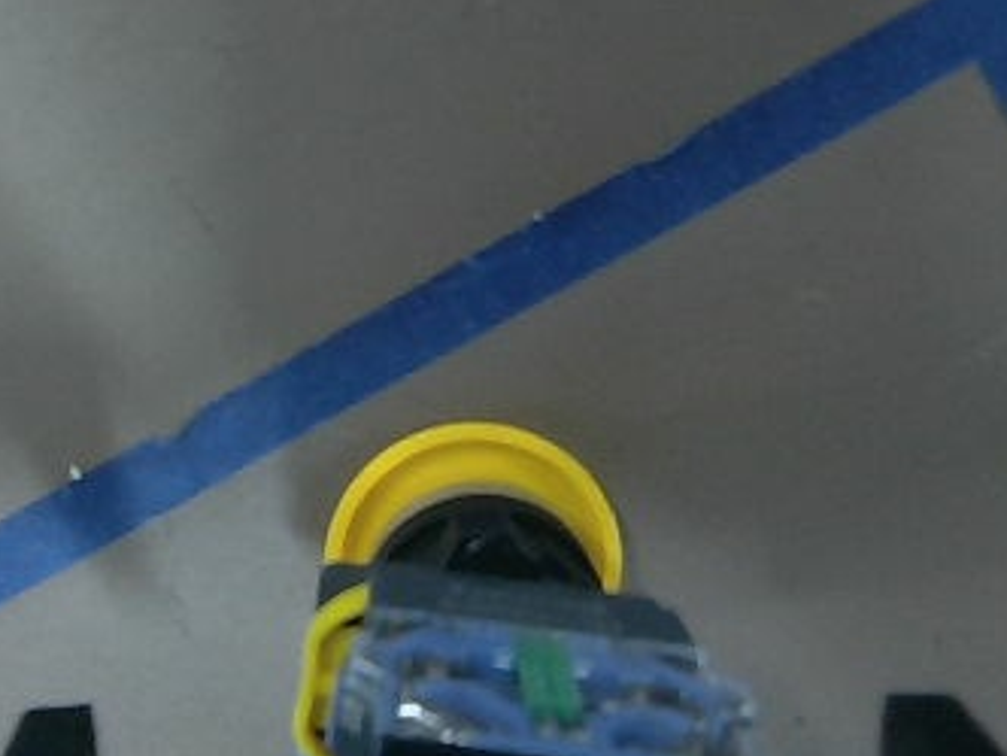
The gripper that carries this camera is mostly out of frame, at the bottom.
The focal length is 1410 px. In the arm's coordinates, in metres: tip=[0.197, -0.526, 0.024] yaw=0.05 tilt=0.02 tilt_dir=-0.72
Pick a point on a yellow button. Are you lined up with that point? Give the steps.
Yellow button: at (468, 505)
Spot straight below the gripper: (462, 630)
Gap right in the image ≈ -0.001 m
Gap up in the image ≈ 0.024 m
Image right, in the arm's axes = (cos(yaw), sin(yaw)) = (cos(0.05), sin(0.05)) = (0.999, 0.050)
Image up, in the arm's axes = (-sin(yaw), cos(yaw)) = (-0.050, 0.999)
Move = gap right * image right + gap up * image up = -0.001 * (0.999, 0.050) + 0.024 * (-0.050, 0.999) = (-0.002, 0.024) m
Goal = tip + move = (0.197, -0.526) + (-0.002, 0.024) = (0.195, -0.502) m
Length of the move = sqrt((-0.002)^2 + 0.024^2) = 0.024 m
Lined up (within 0.02 m)? 0.024 >= 0.02, so no
